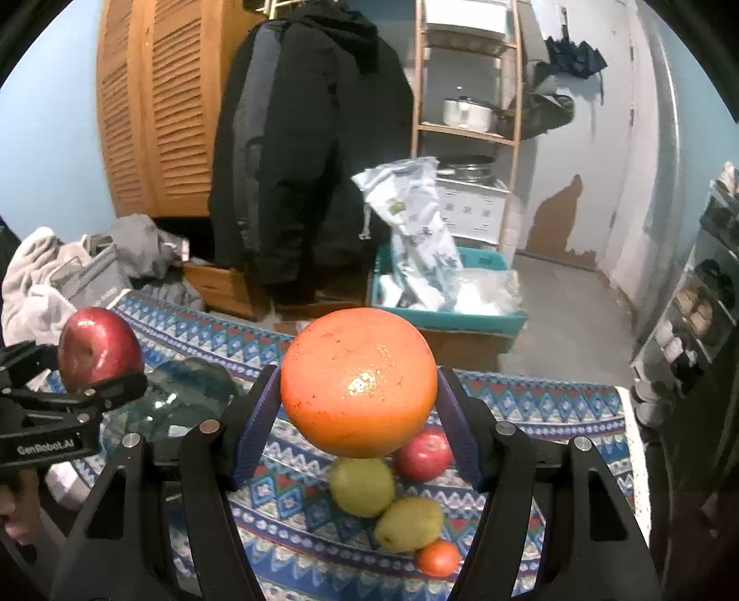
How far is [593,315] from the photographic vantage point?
109.5 cm

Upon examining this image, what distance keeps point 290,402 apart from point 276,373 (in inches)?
0.51

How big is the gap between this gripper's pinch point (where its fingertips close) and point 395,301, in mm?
528

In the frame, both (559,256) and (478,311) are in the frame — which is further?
(559,256)

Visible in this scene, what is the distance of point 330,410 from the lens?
0.09 metres

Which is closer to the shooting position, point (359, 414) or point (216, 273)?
point (359, 414)

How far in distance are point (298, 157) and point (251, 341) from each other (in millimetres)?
392

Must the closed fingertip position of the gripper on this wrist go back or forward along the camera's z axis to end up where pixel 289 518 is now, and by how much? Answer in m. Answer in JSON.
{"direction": "forward", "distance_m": 0.115}

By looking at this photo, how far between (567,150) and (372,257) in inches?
54.12

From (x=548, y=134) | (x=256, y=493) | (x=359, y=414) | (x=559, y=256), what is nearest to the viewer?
(x=359, y=414)

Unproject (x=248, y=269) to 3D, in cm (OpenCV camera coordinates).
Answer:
(-37.0, -9.9, 92.0)

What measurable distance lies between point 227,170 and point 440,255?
0.58m

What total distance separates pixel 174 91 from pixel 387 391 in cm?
99.1

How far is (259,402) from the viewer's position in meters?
0.09

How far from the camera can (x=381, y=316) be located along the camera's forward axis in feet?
0.39

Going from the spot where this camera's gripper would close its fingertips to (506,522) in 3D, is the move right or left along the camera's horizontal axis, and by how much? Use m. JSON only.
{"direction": "right", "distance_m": 0.030}

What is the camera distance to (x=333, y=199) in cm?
68.1

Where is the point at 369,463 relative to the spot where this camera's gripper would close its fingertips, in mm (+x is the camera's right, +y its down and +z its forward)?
(12, 137, 135)

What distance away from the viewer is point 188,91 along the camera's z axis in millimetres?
557

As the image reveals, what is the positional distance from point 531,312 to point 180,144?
1.53m

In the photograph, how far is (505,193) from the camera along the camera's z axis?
66.2 cm

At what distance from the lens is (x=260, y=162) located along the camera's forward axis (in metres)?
0.57

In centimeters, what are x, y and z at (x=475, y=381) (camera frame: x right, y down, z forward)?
(17.7, 12.3, 38.9)

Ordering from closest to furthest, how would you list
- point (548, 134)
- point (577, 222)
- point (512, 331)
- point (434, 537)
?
1. point (434, 537)
2. point (512, 331)
3. point (548, 134)
4. point (577, 222)

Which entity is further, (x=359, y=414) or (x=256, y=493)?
(x=256, y=493)

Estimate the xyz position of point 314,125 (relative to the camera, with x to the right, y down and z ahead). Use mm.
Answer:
(-94, -378, 536)

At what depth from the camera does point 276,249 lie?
658 mm
